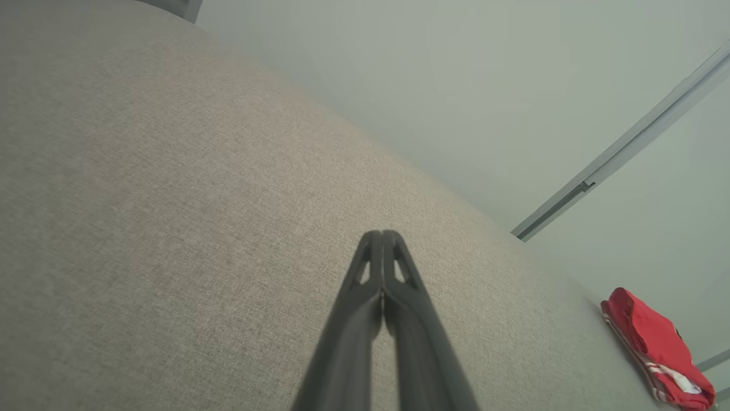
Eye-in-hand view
(1) Tell me the distance from the viewpoint to the spot at (x=504, y=164). Give it in mm. Answer in JSON.
Solution: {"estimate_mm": 825}
(2) Which object has the greater depth, the spot at (x=90, y=168) or the spot at (x=614, y=72)? Answer in JSON.
Solution: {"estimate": "spot at (x=614, y=72)"}
(3) Tell me if the spot at (x=205, y=98) is beyond 600 mm from the camera. Answer in JSON.
Solution: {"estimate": false}
(4) Using depth, how far is the spot at (x=614, y=72) from the spot at (x=269, y=159) in mm? Answer in JSON.
Solution: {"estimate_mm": 796}
